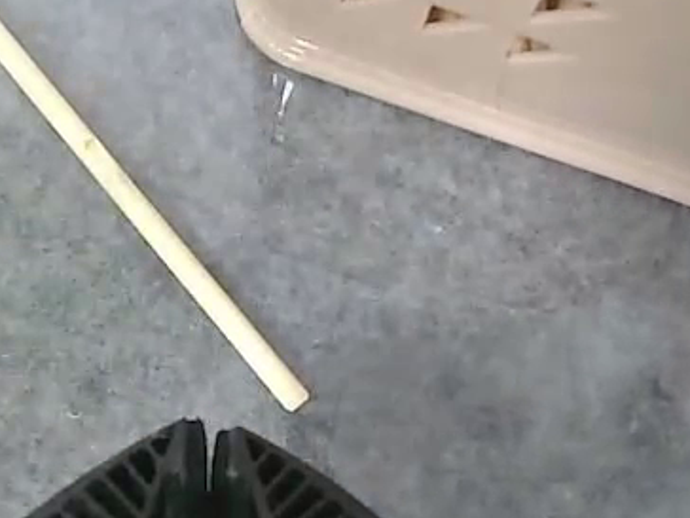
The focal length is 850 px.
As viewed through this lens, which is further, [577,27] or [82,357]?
[82,357]

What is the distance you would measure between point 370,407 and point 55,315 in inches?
2.72

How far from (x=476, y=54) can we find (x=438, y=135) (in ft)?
0.10

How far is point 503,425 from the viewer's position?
17.9 cm

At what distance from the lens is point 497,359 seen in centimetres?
18.1

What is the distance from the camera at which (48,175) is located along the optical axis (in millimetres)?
182

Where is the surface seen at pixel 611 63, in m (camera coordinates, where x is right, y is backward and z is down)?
(0.045, -0.151, -0.033)

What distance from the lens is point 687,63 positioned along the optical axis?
0.14m

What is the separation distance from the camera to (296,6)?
170mm

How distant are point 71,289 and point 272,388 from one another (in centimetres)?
4.8

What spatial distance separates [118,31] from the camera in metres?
0.19

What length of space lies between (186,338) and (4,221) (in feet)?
0.15

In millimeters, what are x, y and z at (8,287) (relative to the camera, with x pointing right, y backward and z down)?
(-71, -177, 6)

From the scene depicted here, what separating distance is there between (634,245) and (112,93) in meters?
0.12

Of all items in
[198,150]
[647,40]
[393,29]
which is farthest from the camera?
[198,150]

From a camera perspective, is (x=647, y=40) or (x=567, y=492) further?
(x=567, y=492)

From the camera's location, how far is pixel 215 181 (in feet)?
0.60

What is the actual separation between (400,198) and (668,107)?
0.06 meters

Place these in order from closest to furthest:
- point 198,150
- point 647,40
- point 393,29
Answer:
point 647,40 → point 393,29 → point 198,150

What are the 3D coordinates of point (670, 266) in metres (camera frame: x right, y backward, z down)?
(0.068, -0.188, 0.002)

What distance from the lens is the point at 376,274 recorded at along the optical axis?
18.3cm

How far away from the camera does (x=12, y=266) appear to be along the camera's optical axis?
0.18 metres

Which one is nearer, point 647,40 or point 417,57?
point 647,40
